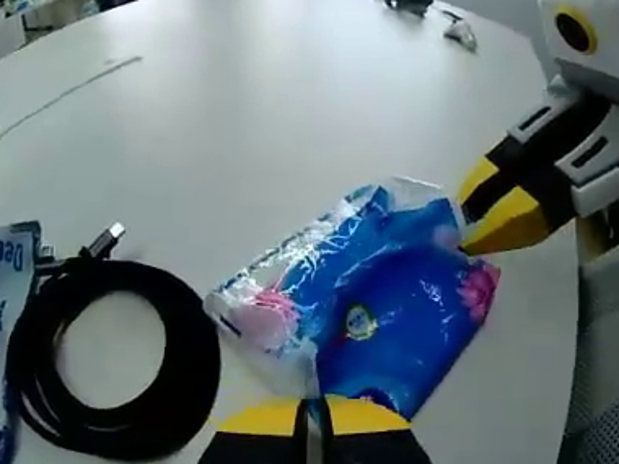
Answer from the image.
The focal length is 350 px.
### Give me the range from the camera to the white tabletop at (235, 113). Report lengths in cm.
The white tabletop at (235, 113) sits about 29.7 cm away.

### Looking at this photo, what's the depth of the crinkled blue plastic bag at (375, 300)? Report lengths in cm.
It's 15.7 cm away.

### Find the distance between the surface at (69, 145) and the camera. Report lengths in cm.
Its depth is about 25.4 cm.

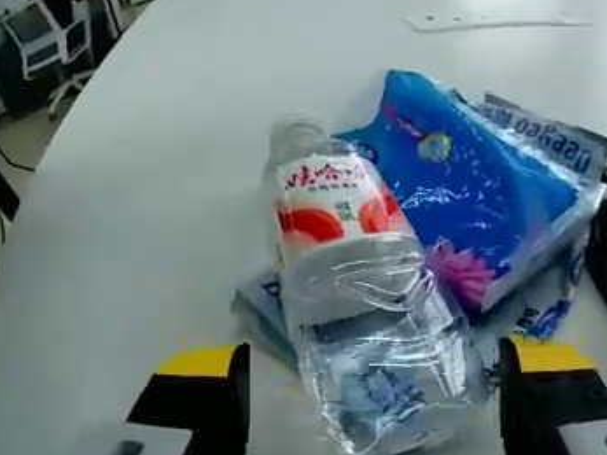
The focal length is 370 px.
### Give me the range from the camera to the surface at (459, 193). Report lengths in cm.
The surface at (459, 193) sits about 15.8 cm away.

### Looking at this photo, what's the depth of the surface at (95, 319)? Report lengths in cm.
It's 19.3 cm away.

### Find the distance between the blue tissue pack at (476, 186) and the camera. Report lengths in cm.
Its depth is about 15.4 cm.

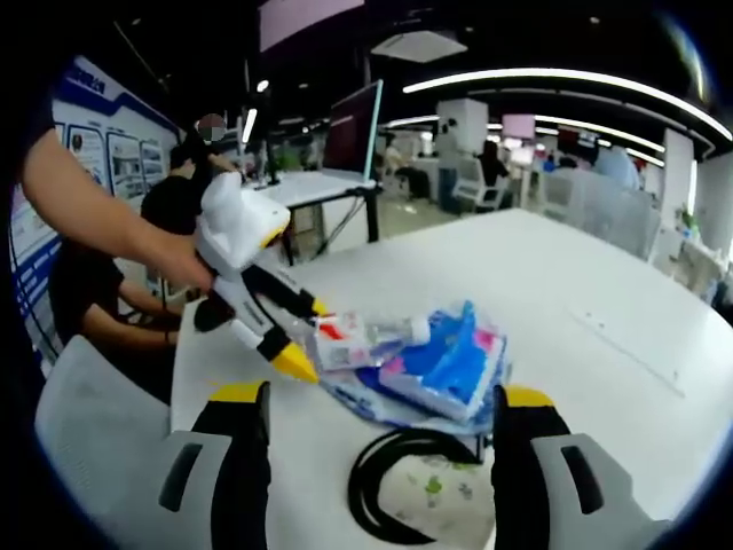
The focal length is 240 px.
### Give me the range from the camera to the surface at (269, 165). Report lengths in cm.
The surface at (269, 165) sits about 117.4 cm away.

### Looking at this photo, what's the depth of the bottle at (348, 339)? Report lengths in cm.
It's 22.8 cm away.

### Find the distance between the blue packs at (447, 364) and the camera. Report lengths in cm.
Its depth is about 20.5 cm.

